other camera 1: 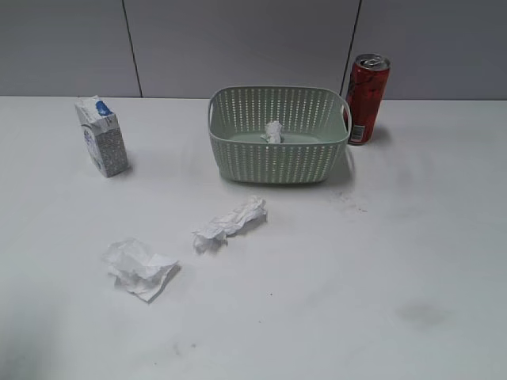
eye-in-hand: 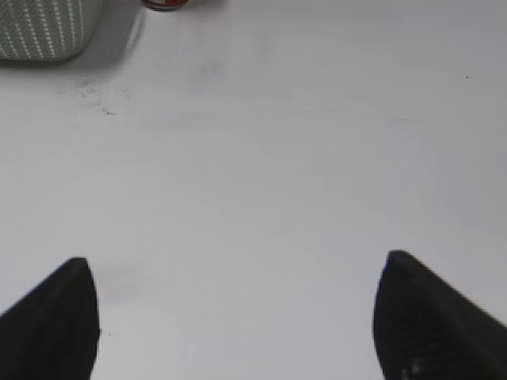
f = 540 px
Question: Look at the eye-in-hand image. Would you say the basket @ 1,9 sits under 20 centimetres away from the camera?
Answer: no

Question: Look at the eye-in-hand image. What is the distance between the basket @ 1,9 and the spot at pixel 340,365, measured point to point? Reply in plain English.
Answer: Measured in 3D, the distance from the basket @ 1,9 to the spot at pixel 340,365 is 36 centimetres.

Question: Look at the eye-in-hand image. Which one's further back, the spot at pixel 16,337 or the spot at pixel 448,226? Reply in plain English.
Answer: Of the spot at pixel 16,337 and the spot at pixel 448,226, the one with the larger depth is the spot at pixel 448,226.

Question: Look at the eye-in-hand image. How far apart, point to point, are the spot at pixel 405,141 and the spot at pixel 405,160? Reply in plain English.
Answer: Measured in 3D, the distance from the spot at pixel 405,141 to the spot at pixel 405,160 is 2 centimetres.

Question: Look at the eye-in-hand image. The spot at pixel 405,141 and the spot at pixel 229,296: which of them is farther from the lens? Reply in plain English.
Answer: Out of the spot at pixel 405,141 and the spot at pixel 229,296, the one further from the camera is the spot at pixel 405,141.

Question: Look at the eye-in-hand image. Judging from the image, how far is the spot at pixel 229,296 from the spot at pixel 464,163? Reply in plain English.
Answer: The spot at pixel 464,163 lies at a distance from the spot at pixel 229,296 of about 22 centimetres.

